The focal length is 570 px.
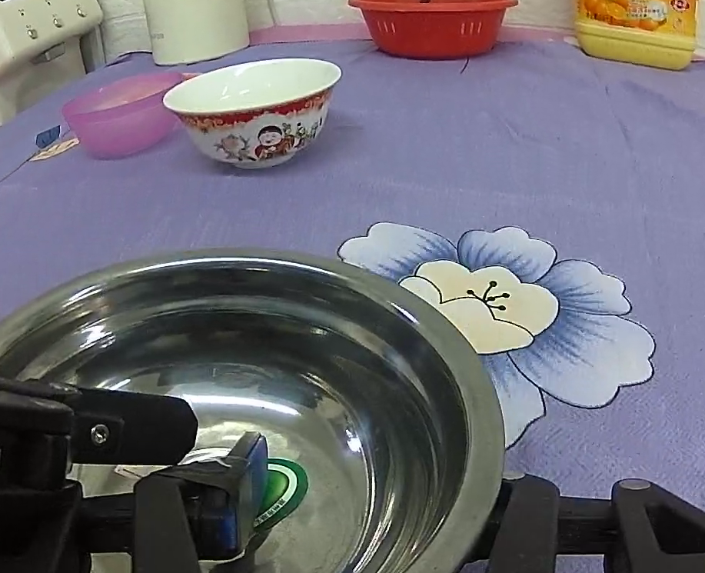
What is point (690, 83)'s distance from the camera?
484 mm

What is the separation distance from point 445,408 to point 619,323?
121 millimetres

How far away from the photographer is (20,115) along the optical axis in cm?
56.9

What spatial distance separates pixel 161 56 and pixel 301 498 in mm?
672

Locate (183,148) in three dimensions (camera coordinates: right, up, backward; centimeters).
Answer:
(-12.2, 10.0, -39.5)

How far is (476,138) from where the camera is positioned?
36.9 cm

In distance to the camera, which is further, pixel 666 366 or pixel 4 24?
pixel 4 24

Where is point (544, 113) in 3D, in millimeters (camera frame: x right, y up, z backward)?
(146, 133, -408)

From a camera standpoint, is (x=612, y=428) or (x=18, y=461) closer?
(x=18, y=461)

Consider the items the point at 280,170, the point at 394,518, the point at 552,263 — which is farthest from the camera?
the point at 280,170

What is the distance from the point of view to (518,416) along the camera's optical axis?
0.581ft

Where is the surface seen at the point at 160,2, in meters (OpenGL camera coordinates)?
(-0.235, 0.352, -0.619)

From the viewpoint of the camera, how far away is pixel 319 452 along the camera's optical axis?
145 millimetres

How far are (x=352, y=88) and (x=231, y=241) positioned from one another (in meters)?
0.26

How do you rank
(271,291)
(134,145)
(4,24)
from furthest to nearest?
(4,24) → (134,145) → (271,291)

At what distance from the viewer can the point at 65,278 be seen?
0.27 meters

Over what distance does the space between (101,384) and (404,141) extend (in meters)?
0.27

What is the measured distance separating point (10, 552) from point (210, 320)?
10.0 centimetres

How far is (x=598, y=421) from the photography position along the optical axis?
17.1 centimetres

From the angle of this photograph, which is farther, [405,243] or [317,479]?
[405,243]

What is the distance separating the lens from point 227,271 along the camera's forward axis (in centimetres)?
15.5

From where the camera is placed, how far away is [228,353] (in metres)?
0.16

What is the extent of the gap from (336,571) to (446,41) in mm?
531
